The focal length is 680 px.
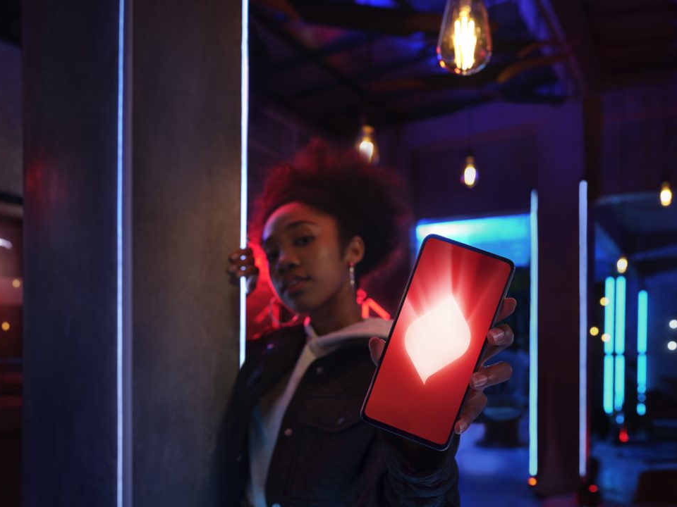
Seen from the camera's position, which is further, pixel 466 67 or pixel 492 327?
pixel 466 67

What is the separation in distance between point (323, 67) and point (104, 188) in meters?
4.95

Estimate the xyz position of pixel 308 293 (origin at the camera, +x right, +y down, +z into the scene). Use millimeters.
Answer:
(-59, 89, 1526)

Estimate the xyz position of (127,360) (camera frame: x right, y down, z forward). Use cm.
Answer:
(-36, 19, 129)

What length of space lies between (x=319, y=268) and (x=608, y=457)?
7.53 m

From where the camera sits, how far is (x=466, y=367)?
1.01 m

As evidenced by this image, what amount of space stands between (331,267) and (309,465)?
1.41 ft

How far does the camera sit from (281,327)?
1.72 meters

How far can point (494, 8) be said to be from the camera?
5.06m

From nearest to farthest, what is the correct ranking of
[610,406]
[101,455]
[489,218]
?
[101,455], [489,218], [610,406]

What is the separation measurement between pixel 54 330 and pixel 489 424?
23.6 ft

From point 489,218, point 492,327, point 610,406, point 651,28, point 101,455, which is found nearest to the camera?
point 492,327

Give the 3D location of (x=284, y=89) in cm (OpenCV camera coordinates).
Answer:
(-48, -155, 661)

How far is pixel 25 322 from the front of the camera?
4.86 ft

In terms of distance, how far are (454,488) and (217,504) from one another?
50cm

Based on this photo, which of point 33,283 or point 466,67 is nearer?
point 33,283

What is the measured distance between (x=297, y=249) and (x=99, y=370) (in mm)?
458

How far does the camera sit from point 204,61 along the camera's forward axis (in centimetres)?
142

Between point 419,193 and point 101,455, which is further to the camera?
point 419,193

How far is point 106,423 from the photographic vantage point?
4.27 ft

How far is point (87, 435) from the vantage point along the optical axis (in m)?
1.34

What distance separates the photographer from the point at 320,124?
7.38 metres

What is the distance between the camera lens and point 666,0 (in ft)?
15.4
